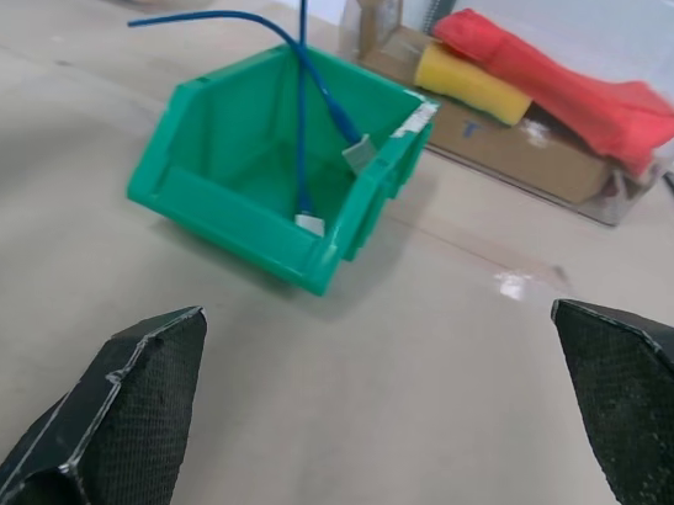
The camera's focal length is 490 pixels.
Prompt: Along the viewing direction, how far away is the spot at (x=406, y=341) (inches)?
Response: about 10 inches

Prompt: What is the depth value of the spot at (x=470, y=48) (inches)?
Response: about 16 inches

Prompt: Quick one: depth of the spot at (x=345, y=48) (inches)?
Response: about 17 inches

